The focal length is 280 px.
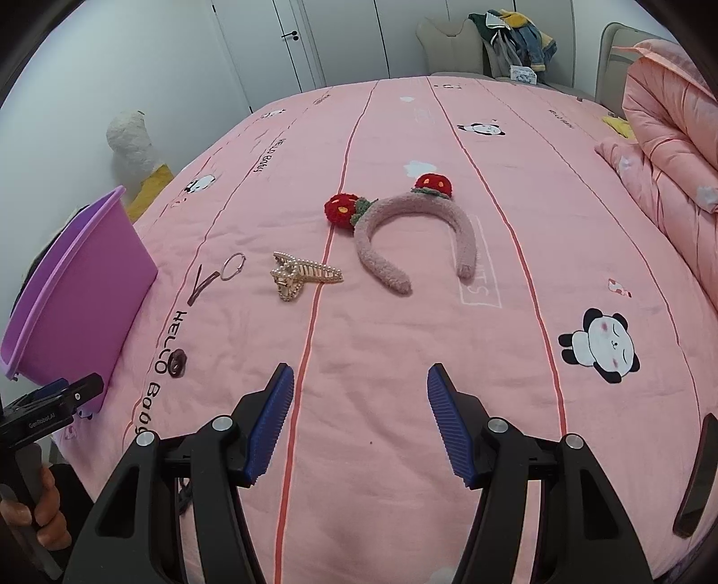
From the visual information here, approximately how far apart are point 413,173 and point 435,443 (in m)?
0.426

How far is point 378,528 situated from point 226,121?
10.747 ft

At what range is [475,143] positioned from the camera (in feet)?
1.627

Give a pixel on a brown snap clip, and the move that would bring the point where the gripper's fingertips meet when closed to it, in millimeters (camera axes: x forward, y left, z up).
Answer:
(201, 285), offset (242, 246, 69)

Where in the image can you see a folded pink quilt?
(673, 148)

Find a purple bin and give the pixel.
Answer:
(76, 309)

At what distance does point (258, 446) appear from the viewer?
7.2 cm

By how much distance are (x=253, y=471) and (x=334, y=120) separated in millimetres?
887

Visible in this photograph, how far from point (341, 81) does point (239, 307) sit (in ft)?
7.226

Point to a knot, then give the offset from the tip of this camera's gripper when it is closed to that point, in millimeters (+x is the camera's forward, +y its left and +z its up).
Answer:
(177, 361), offset (157, 231, -33)

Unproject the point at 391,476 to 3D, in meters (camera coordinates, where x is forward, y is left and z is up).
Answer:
(0.192, -0.024, -0.138)

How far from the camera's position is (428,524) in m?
0.162

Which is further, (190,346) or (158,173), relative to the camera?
(158,173)

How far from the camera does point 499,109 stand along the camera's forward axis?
0.638 m

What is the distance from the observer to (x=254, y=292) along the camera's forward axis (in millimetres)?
343

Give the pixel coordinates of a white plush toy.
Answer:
(130,139)

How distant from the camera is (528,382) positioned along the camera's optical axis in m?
0.214

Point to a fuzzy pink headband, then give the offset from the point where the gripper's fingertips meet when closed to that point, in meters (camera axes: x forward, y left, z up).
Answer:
[413,234], offset (0.218, -0.067, 0.131)

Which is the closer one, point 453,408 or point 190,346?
point 453,408

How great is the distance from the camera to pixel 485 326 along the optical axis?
25.6 cm

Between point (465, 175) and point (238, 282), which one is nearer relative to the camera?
point (238, 282)

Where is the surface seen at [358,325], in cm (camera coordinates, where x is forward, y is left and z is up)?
(28.3, 0.2, -1.9)

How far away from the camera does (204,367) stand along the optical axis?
0.285 metres
